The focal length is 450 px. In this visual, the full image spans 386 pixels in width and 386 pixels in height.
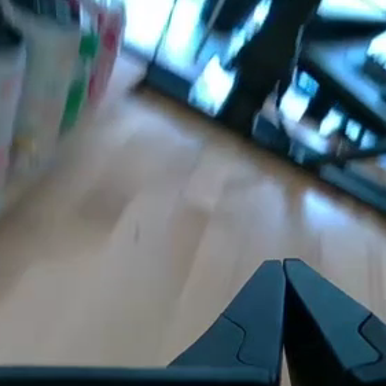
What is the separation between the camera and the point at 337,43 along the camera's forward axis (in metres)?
1.049

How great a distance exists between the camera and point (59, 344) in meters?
0.377

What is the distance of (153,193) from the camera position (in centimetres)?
54.6

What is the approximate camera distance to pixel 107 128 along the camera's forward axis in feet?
1.955

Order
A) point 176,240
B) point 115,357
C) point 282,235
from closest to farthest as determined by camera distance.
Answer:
point 115,357 < point 176,240 < point 282,235

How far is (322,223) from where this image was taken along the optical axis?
2.091ft

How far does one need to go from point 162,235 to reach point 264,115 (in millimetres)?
341

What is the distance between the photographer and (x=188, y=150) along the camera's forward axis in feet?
2.074

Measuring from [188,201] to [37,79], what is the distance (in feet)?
0.835

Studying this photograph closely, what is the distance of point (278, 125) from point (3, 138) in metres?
0.507

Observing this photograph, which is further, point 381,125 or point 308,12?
point 381,125

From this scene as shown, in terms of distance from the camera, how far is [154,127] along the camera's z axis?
640 millimetres

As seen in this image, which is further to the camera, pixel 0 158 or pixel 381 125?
pixel 381 125

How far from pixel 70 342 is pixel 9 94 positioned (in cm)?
20.7

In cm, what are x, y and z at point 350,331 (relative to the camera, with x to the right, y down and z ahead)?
(2.4, 2.1, 6.6)

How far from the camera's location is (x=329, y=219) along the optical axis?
65.4 centimetres

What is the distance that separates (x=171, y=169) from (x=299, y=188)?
21.4 cm

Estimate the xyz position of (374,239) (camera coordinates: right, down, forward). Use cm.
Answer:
(28.1, 7.2, 66.3)

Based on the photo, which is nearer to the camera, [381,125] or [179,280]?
[179,280]

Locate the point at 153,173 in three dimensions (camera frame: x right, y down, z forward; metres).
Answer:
(-0.049, -0.024, 0.570)

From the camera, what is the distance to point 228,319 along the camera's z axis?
0.073 metres

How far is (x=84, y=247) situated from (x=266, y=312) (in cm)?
39.8

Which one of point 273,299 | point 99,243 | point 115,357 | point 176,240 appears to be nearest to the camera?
point 273,299
